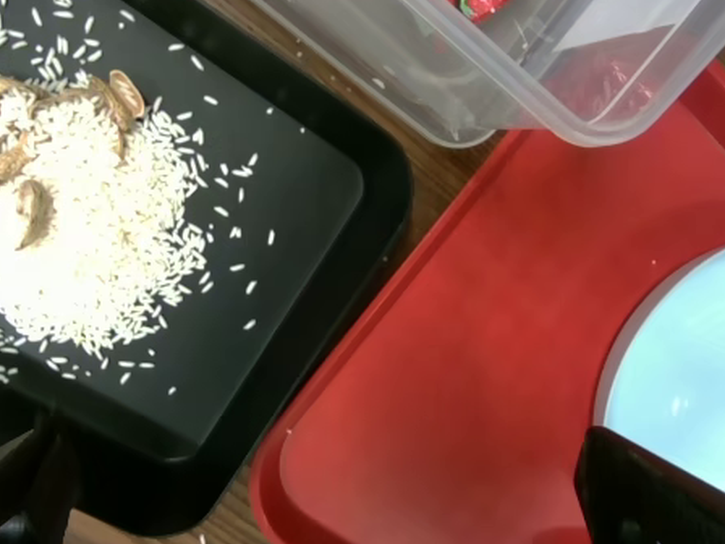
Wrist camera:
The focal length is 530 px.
The vector from the surface at <549, 125> to the surface at <609, 439> has a length of eight centimetres.
Measured from the camera, the farther of the surface at <42, 276> and the surface at <59, 478> is the surface at <42, 276>.
In this image, the surface at <398, 303> is behind the surface at <549, 125> by roughly eleven centimetres.
